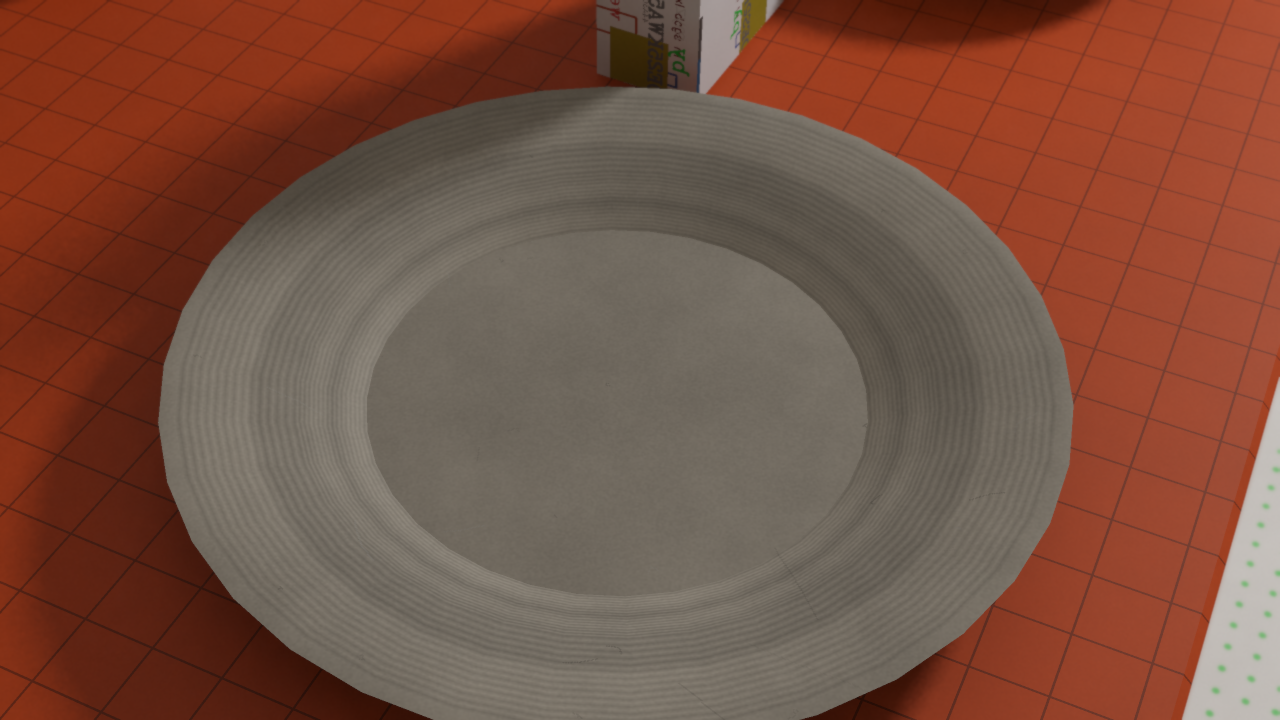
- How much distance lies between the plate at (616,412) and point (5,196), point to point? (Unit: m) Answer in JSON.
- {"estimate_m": 0.163}
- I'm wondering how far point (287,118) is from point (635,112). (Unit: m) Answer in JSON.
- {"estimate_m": 0.090}
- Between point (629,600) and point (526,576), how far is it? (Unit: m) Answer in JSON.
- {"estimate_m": 0.020}
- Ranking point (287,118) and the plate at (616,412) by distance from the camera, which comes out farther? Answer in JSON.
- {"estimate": "point (287,118)"}
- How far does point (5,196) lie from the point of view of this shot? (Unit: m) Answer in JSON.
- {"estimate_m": 0.409}
